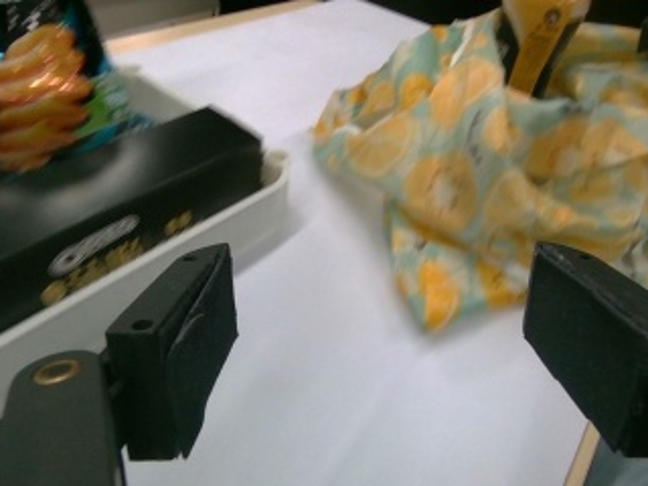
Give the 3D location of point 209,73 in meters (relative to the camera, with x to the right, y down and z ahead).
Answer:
(-0.114, -0.169, 0.440)

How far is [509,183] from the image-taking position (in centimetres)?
21.9

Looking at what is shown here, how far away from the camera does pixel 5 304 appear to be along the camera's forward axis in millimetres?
187

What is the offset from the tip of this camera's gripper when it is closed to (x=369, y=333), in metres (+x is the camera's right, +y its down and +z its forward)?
(0.011, 0.042, 0.123)

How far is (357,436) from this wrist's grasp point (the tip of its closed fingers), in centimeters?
11.6

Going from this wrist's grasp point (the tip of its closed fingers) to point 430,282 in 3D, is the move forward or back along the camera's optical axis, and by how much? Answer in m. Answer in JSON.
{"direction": "forward", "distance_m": 0.119}

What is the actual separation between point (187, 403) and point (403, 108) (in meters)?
0.252

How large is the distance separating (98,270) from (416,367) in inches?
6.49

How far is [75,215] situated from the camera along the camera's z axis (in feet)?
0.652

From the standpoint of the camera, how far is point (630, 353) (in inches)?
2.54

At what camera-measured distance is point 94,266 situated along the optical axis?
21.2 cm

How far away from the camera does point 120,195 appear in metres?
0.211

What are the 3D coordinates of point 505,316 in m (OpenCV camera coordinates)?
(0.105, 0.043, 0.251)

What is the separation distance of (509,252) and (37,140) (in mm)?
275

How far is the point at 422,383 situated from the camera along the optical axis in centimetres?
21.7

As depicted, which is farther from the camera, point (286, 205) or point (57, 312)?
point (286, 205)

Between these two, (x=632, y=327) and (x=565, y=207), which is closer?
(x=632, y=327)

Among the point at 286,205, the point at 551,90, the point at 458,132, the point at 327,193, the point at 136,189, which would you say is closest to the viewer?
the point at 136,189

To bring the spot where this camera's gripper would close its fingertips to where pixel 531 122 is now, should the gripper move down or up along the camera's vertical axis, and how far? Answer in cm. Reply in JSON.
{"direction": "up", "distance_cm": 6.9}

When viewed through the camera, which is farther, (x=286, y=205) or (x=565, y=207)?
(x=286, y=205)

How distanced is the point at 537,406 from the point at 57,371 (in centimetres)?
22.0

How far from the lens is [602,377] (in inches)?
2.81

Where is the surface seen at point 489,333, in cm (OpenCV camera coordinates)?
(9.2, 5.0, 24.2)

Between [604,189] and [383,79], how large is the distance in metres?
0.164

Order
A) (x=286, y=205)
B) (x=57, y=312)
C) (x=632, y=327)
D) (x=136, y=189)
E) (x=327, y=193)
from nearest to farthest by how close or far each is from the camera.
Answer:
1. (x=632, y=327)
2. (x=57, y=312)
3. (x=136, y=189)
4. (x=286, y=205)
5. (x=327, y=193)

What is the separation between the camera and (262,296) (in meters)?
0.246

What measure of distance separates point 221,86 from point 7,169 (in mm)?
217
